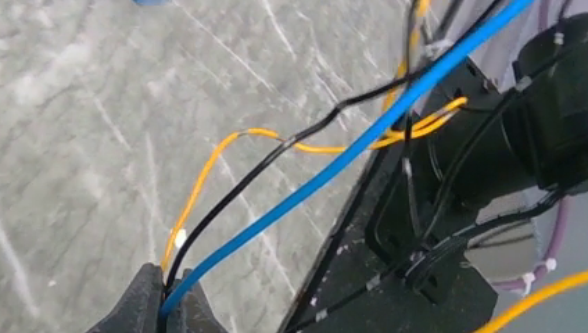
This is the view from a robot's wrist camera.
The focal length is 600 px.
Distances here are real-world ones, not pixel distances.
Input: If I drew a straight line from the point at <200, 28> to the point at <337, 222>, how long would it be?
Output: 14cm.
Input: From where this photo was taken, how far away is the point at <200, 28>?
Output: 35cm.
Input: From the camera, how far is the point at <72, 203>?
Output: 26cm.
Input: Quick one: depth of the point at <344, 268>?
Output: 35cm.
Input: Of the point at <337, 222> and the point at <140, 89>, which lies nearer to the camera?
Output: The point at <140, 89>.
